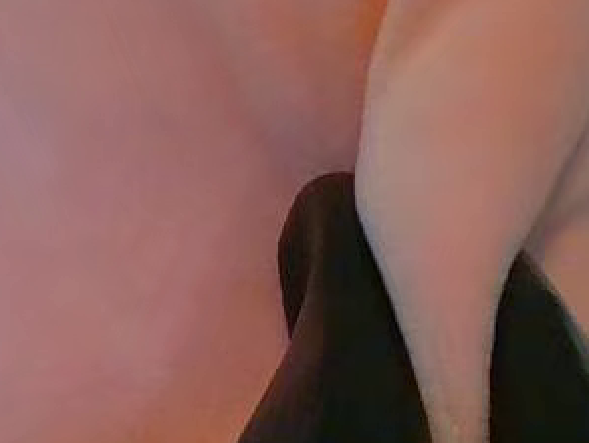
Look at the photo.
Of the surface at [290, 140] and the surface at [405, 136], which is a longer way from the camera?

the surface at [290, 140]

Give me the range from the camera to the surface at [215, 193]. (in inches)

4 inches

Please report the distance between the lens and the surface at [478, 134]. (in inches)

3 inches

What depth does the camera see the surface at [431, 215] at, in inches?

3 inches

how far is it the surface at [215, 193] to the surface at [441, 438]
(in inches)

2 inches

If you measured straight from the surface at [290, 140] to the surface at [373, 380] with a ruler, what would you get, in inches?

2 inches

